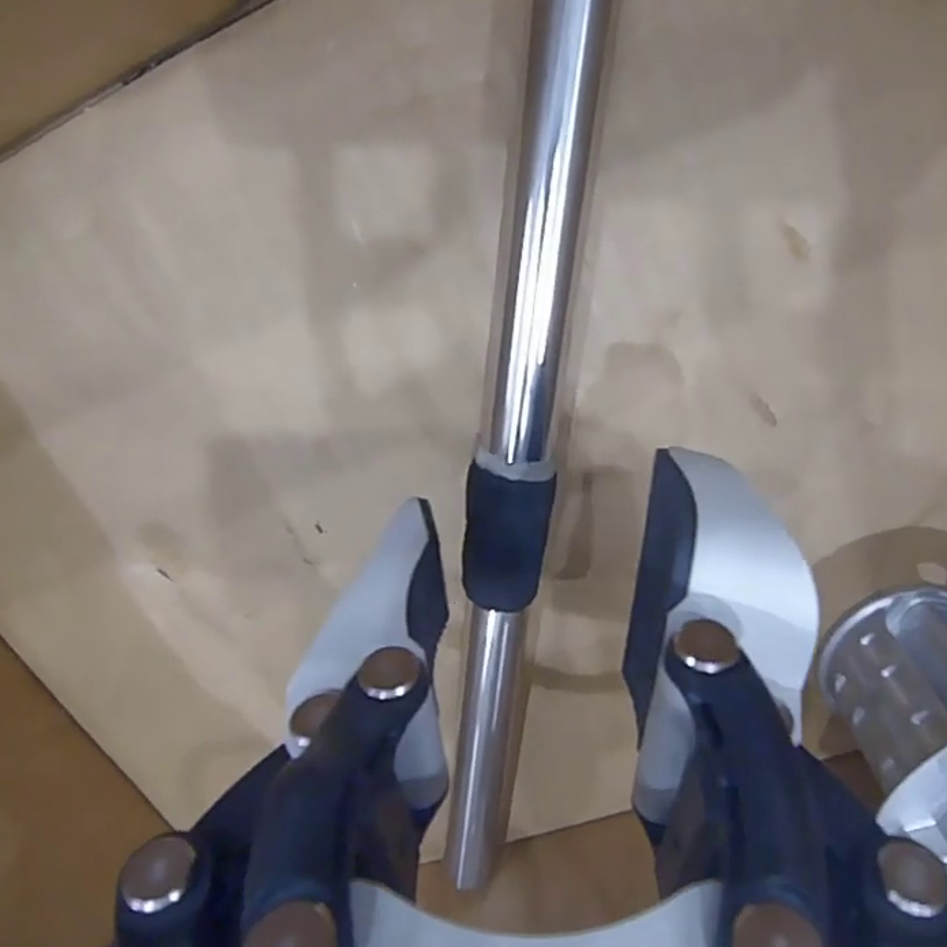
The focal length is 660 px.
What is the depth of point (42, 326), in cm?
14.0
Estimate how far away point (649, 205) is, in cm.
12.9
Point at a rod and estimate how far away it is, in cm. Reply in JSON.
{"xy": [544, 217], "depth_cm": 12.4}
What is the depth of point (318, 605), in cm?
16.7
